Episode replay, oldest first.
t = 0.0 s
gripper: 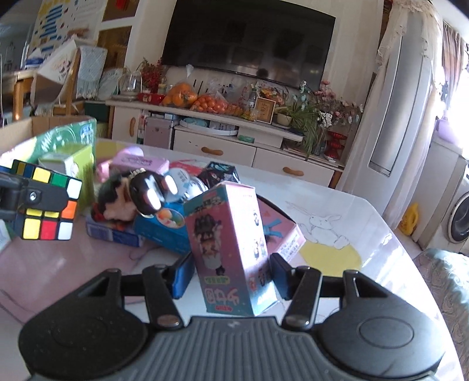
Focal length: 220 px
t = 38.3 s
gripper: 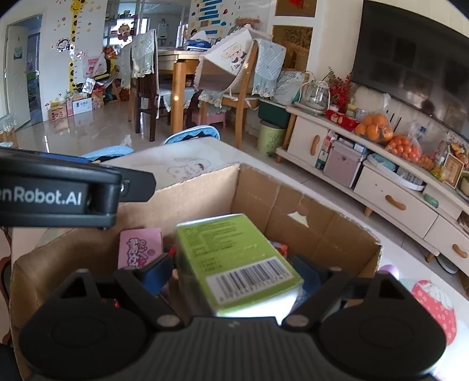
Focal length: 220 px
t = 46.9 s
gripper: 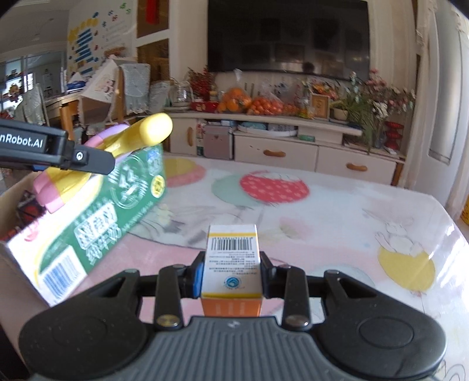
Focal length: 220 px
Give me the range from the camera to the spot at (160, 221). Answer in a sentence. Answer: From where the picture was taken, the spot at (160, 221) is about 31.7 centimetres away.
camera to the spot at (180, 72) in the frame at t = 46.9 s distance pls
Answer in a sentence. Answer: The depth at the spot at (180, 72) in the frame at t = 46.9 s is 150.2 centimetres.
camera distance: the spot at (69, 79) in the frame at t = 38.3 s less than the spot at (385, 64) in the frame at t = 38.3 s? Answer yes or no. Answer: No.
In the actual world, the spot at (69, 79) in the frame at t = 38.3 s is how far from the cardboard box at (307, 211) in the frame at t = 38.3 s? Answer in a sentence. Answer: The 3D distance between the spot at (69, 79) in the frame at t = 38.3 s and the cardboard box at (307, 211) in the frame at t = 38.3 s comes to 350.2 centimetres.
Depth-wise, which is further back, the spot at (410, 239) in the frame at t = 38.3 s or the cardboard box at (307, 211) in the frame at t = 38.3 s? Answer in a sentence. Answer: Between the spot at (410, 239) in the frame at t = 38.3 s and the cardboard box at (307, 211) in the frame at t = 38.3 s, the object deeper in the scene is the spot at (410, 239) in the frame at t = 38.3 s.
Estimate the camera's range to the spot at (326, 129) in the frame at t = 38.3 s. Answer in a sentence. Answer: Measured from the camera, the spot at (326, 129) in the frame at t = 38.3 s is 114.5 centimetres away.
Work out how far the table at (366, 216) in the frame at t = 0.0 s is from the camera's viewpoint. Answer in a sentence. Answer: The camera is separated from the table at (366, 216) in the frame at t = 0.0 s by 41.3 centimetres.
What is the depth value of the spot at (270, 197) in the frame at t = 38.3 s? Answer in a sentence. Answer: The camera is separated from the spot at (270, 197) in the frame at t = 38.3 s by 28.1 centimetres.
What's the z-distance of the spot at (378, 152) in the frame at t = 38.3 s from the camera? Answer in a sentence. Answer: The depth at the spot at (378, 152) in the frame at t = 38.3 s is 93.5 centimetres.
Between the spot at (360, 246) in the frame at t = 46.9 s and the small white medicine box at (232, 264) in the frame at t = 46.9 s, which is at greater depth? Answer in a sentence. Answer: Seen from the camera, of the spot at (360, 246) in the frame at t = 46.9 s and the small white medicine box at (232, 264) in the frame at t = 46.9 s the further one is the spot at (360, 246) in the frame at t = 46.9 s.
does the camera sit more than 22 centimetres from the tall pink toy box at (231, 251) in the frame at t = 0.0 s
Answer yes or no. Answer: No.
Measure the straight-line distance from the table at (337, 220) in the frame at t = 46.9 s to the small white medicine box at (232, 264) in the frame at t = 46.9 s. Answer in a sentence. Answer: As the crow flies, the table at (337, 220) in the frame at t = 46.9 s to the small white medicine box at (232, 264) in the frame at t = 46.9 s is 26.3 centimetres.
